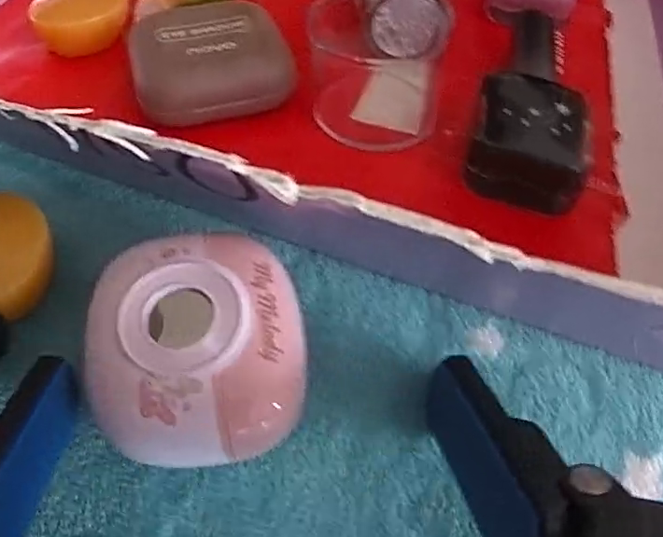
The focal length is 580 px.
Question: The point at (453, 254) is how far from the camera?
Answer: Looks like 10.7 centimeters.

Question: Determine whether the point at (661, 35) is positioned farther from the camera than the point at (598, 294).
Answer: Yes

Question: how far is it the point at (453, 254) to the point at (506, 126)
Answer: I'd say 5.3 centimeters.

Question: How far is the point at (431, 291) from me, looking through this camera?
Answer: About 13.7 centimeters from the camera.

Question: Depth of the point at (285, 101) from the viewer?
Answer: The point at (285, 101) sits about 16.6 centimeters away.

